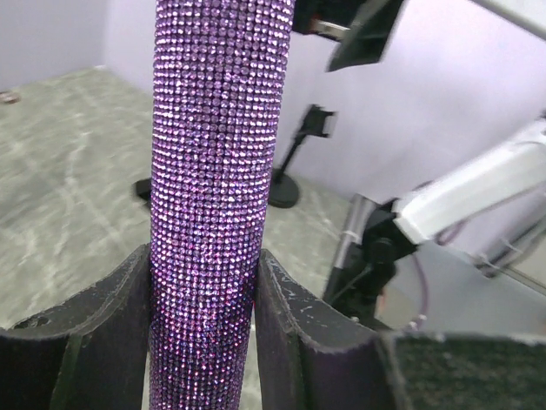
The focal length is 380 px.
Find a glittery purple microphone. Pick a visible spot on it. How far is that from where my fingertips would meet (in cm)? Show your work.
Where the fingertips would meet: pixel (207, 255), depth ≈ 14.9 cm
Glittery purple microphone: pixel (220, 36), depth ≈ 9.6 cm
Forward = object depth − fingertip depth = 9.6 − 14.9 = -5.3 cm
Right of the fingertips ≈ 0.5 cm
Down from the fingertips ≈ -6.2 cm
Total distance = √(forward² + right² + down²) = √((-5.3)² + 0.5² + (-6.2)²) = 8.2 cm
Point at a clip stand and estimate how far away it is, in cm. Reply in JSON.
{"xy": [284, 195], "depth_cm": 73.1}
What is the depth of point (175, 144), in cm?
10.7
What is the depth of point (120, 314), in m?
0.080
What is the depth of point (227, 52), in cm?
9.7
